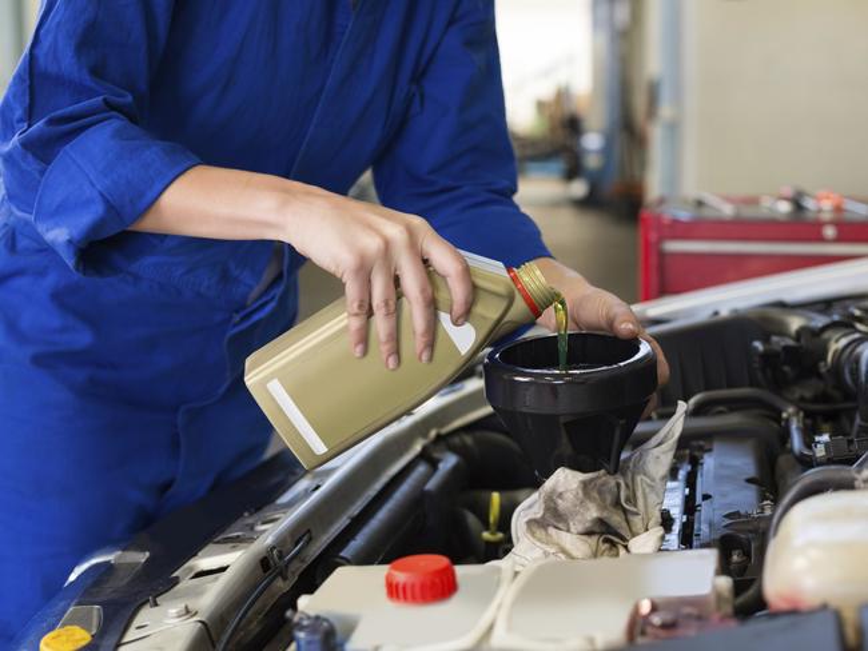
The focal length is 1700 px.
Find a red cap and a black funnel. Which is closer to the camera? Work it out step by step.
Red cap: at (421, 579), depth ~ 109.4 cm
Black funnel: at (572, 398), depth ~ 125.2 cm
Comparison: 109.4 < 125.2
Closer: red cap
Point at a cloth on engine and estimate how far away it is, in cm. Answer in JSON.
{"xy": [600, 506], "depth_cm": 126.5}
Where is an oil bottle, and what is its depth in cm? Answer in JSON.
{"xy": [365, 387], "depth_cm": 131.3}
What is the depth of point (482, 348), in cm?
132.5
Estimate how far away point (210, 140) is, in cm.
156.2
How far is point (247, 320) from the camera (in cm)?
163.8
